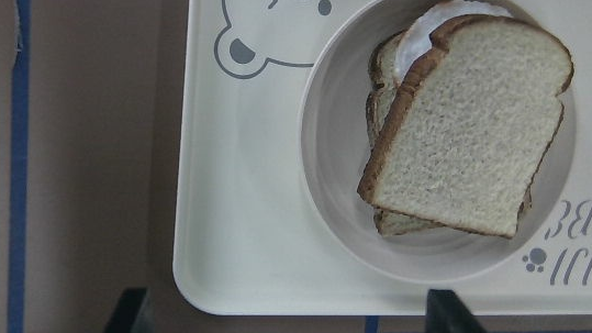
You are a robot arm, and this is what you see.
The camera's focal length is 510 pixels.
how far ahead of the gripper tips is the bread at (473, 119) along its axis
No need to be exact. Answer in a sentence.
Only counting the approach direction, the bread at (473, 119) is forward of the fingertip plane by 14 centimetres.

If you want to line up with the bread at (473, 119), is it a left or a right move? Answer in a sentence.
Horizontally, the bread at (473, 119) is offset from the gripper to the right.

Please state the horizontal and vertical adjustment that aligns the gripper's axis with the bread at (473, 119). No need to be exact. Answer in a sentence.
Aligning the claw with the bread at (473, 119) in the gripper's own frame takes 12 centimetres to the right and 5 centimetres up.

